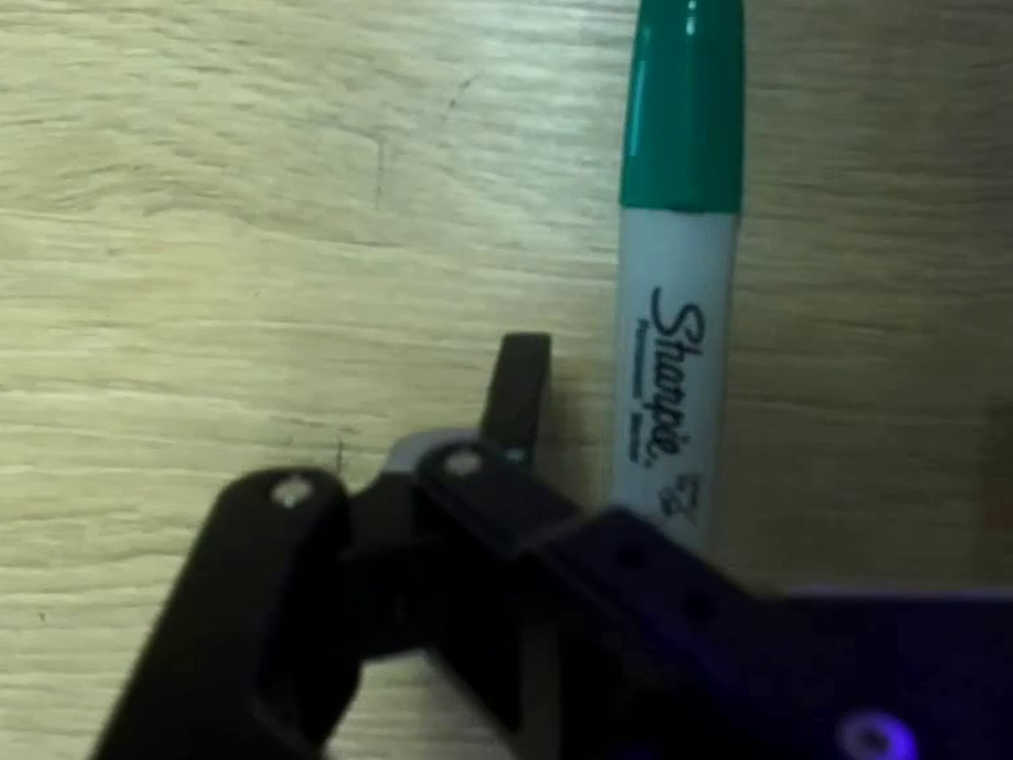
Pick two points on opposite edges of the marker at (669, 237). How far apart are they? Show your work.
Physical size ≈ 2.1 cm
Edges: (620, 234), (735, 241)
Apparent size = √((735 − 620)² + (241 − 234)²) = 115 px
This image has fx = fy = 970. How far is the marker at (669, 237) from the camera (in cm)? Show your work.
Depth = focal length × physical size / apparent size = 970 × 2.1 / 115 = 17.7 cm
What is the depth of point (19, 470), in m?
0.201
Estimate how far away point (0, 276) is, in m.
0.198
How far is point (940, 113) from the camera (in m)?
0.188
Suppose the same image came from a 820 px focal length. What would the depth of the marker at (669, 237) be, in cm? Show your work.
Depth = focal length × physical size / apparent size = 820 × 2.1 / 115 = 15.0 cm
